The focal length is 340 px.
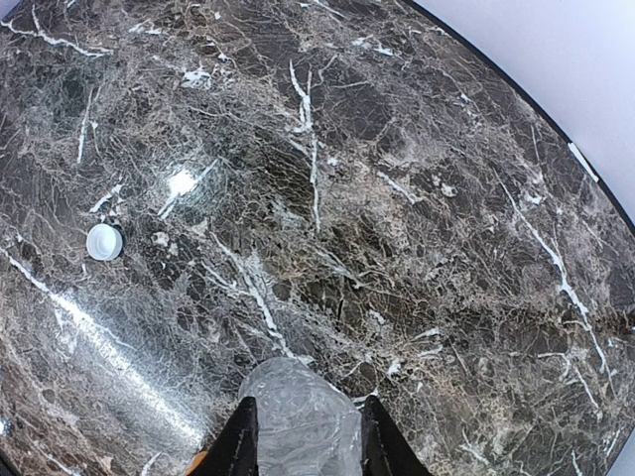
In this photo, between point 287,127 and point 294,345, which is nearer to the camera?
point 294,345

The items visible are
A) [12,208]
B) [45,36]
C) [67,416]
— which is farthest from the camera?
[45,36]

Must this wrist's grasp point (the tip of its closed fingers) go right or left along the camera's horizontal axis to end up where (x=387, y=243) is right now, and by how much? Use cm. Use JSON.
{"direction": "right", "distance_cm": 6.6}

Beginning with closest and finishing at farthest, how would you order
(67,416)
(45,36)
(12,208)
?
(67,416), (12,208), (45,36)

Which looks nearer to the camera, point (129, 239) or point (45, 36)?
point (129, 239)

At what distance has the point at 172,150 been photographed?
0.924 ft

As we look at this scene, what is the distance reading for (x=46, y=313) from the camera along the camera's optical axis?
251mm

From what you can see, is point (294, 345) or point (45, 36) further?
point (45, 36)

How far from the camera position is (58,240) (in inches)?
10.32

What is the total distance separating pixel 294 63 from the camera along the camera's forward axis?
301mm

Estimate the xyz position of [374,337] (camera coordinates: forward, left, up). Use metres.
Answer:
(0.270, -0.055, -0.081)

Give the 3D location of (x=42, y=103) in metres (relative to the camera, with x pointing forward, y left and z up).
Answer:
(0.281, 0.299, 0.152)

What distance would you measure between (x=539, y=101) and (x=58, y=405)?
0.62m

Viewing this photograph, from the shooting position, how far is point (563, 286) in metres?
0.29

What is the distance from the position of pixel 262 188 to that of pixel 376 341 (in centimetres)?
15.9

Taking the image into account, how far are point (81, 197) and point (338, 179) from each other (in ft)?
0.79

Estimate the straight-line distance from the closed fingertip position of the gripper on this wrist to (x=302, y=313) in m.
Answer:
0.17

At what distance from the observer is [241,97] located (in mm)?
293

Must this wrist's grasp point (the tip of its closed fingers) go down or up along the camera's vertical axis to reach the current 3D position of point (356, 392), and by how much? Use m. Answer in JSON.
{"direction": "down", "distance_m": 0.075}

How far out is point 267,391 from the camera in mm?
255

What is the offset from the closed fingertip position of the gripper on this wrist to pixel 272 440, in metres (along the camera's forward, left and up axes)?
(0.158, 0.031, -0.118)

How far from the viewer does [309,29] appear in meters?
0.31

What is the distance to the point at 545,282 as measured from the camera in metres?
0.29

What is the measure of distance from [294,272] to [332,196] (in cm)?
7.1

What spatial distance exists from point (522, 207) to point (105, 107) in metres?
0.43

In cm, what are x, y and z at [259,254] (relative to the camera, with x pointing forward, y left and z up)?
(27.4, 3.9, -1.2)

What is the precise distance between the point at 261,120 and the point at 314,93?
0.184 feet
